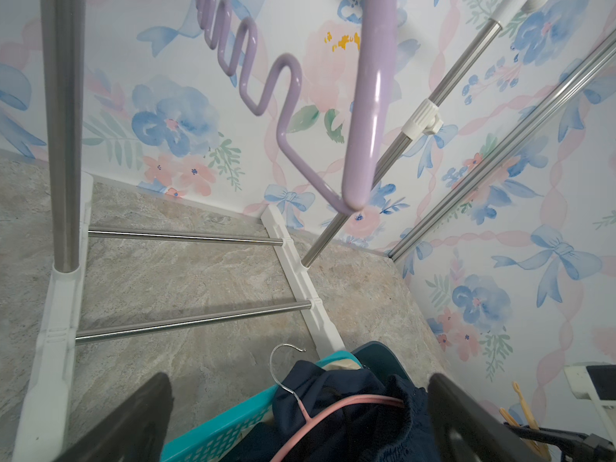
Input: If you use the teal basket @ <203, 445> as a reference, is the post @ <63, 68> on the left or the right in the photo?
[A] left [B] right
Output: [A] left
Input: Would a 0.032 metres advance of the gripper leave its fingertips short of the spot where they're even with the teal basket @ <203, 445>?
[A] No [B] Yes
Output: [B] Yes
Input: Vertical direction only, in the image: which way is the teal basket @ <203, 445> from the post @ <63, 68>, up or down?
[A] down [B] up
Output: [A] down
